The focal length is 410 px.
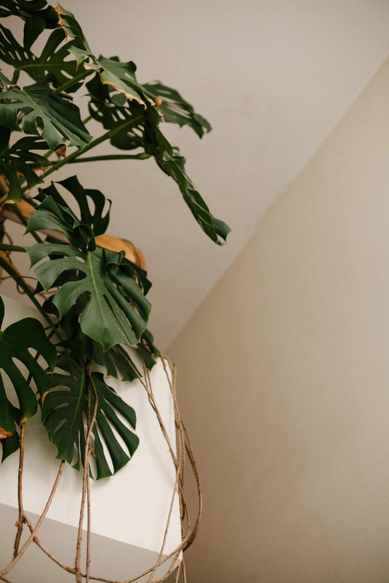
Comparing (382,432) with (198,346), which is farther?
(198,346)

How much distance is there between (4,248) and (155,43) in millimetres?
1148

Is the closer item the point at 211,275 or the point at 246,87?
the point at 246,87

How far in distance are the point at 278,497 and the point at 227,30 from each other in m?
1.69

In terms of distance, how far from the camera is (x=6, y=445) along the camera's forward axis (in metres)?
0.67

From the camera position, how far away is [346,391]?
4.35ft

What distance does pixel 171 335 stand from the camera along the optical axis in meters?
2.47

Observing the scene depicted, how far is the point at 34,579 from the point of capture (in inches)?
30.6

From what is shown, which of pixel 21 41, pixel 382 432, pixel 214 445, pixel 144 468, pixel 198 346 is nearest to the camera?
pixel 144 468

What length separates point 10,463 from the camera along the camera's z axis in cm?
69

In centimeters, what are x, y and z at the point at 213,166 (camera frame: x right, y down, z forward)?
(9, -58, 189)

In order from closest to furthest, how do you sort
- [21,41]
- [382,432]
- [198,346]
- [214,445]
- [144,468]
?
[144,468]
[382,432]
[21,41]
[214,445]
[198,346]

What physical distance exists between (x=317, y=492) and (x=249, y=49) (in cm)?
160

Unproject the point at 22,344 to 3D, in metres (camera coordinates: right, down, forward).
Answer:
(-0.31, 0.09, 0.73)

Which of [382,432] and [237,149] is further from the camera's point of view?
[237,149]

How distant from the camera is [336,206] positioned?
1.62 metres

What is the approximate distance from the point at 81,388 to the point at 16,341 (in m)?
0.16

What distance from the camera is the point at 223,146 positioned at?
1.84 meters

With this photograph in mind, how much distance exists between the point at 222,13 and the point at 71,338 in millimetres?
1326

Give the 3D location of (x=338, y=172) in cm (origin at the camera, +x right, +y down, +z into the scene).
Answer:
(59, -49, 168)

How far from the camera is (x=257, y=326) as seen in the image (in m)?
1.81

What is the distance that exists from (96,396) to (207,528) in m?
1.14

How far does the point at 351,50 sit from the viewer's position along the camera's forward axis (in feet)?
5.25
